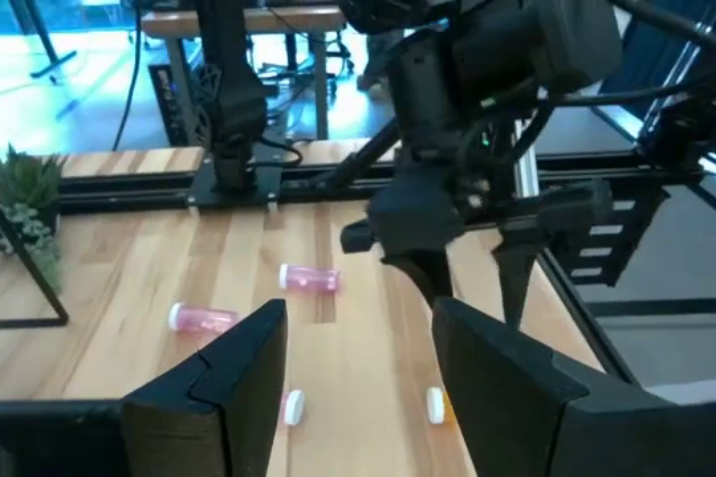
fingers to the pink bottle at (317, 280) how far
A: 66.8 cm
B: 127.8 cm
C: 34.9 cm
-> C: 34.9 cm
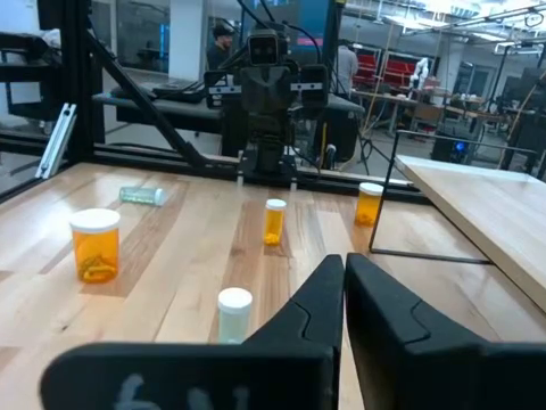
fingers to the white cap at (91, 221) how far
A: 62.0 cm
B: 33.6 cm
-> B: 33.6 cm
